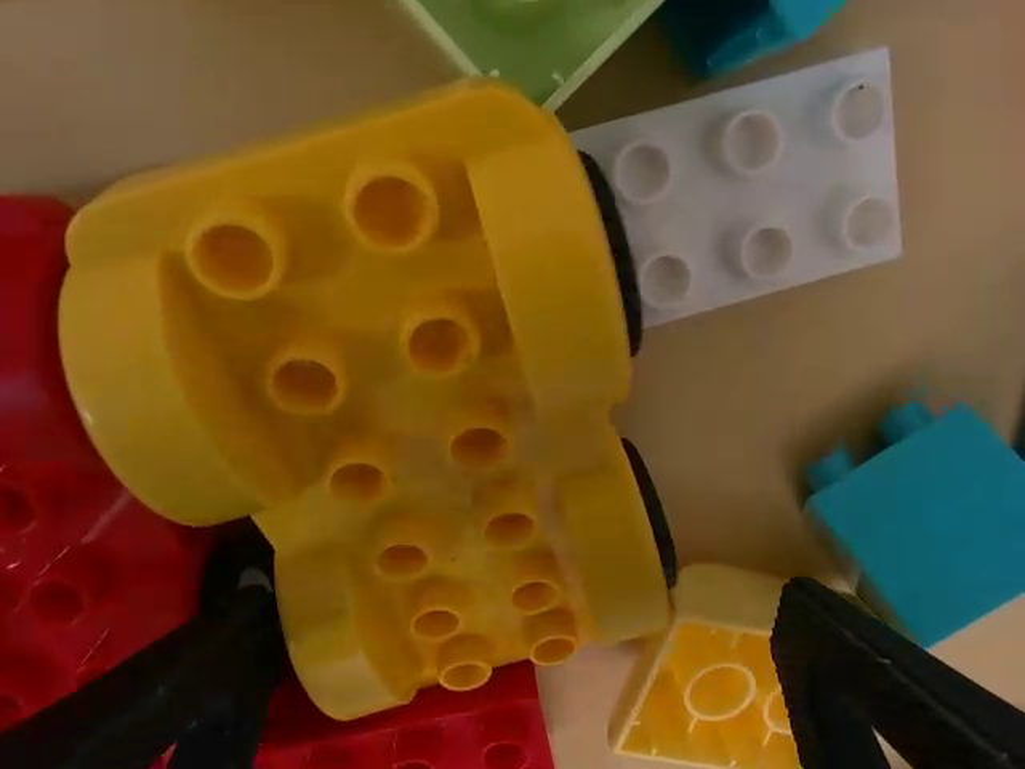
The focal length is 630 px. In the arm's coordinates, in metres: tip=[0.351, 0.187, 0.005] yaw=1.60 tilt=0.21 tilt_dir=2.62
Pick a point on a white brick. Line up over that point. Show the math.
White brick: at (761, 183)
Where the gripper would land: (526, 602)
Offset right in the picture ≈ 0.038 m
Offset up in the picture ≈ 0.063 m
Picture right, in the arm's axes = (cos(yaw), sin(yaw)) = (cos(1.60), sin(1.60)) = (-0.029, 1.000)
Picture up, in the arm's axes = (-sin(yaw), cos(yaw)) = (-1.000, -0.029)
Move = offset right * picture right + offset up * picture up = 0.038 * (-0.029, 1.000) + 0.063 * (-1.000, -0.029) = (-0.064, 0.036) m
Target = tip + move = (0.351, 0.187) + (-0.064, 0.036) = (0.287, 0.223) m
Distance to move = sqrt((-0.064)^2 + 0.036^2) = 0.073 m
Lined up before the move (within 0.02 m)? 0.073 >= 0.02, so no
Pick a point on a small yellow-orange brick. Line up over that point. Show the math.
Small yellow-orange brick: at (705, 691)
Where the gripper would land: (526, 602)
Offset right in the picture ≈ 0.033 m
Offset up in the picture ≈ -0.025 m
Picture right, in the arm's axes = (cos(yaw), sin(yaw)) = (cos(1.60), sin(1.60)) = (-0.029, 1.000)
Picture up, in the arm's axes = (-sin(yaw), cos(yaw)) = (-1.000, -0.029)
Move = offset right * picture right + offset up * picture up = 0.033 * (-0.029, 1.000) + (-0.025) * (-1.000, -0.029) = (0.024, 0.034) m
Target = tip + move = (0.351, 0.187) + (0.024, 0.034) = (0.375, 0.221) m
Distance to move = sqrt(0.024^2 + 0.034^2) = 0.042 m
Lined up before the move (within 0.02 m)? 0.042 >= 0.02, so no
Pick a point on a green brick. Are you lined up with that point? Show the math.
Green brick: at (529, 31)
Where the gripper would land: (526, 602)
Offset right in the picture ≈ 0.000 m
Offset up in the picture ≈ 0.081 m
Picture right, in the arm's axes = (cos(yaw), sin(yaw)) = (cos(1.60), sin(1.60)) = (-0.029, 1.000)
Picture up, in the arm's axes = (-sin(yaw), cos(yaw)) = (-1.000, -0.029)
Move = offset right * picture right + offset up * picture up = 0.000 * (-0.029, 1.000) + 0.081 * (-1.000, -0.029) = (-0.081, -0.002) m
Target = tip + move = (0.351, 0.187) + (-0.081, -0.002) = (0.270, 0.185) m
Distance to move = sqrt((-0.081)^2 + (-0.002)^2) = 0.081 m
Lined up (within 0.02 m)? 0.081 >= 0.02, so no
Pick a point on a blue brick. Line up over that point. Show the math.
Blue brick: at (929, 521)
Where the gripper would land: (526, 602)
Offset right in the picture ≈ 0.070 m
Offset up in the picture ≈ 0.007 m
Picture right, in the arm's axes = (cos(yaw), sin(yaw)) = (cos(1.60), sin(1.60)) = (-0.029, 1.000)
Picture up, in the arm's axes = (-sin(yaw), cos(yaw)) = (-1.000, -0.029)
Move = offset right * picture right + offset up * picture up = 0.070 * (-0.029, 1.000) + 0.007 * (-1.000, -0.029) = (-0.009, 0.070) m
Target = tip + move = (0.351, 0.187) + (-0.009, 0.070) = (0.342, 0.257) m
Distance to move = sqrt((-0.009)^2 + 0.070^2) = 0.071 m
Lined up before the move (within 0.02 m)? 0.071 >= 0.02, so no
